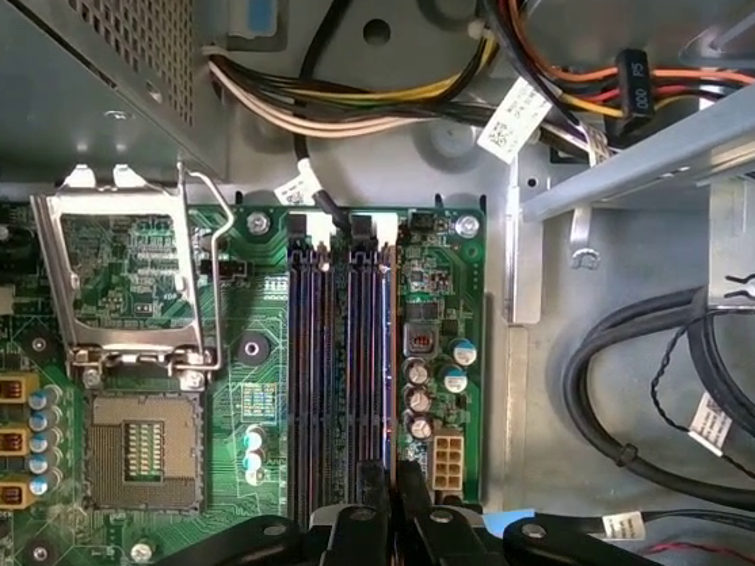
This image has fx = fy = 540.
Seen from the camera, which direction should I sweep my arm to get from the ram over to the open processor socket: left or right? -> Left.
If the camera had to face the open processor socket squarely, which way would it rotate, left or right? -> Left.
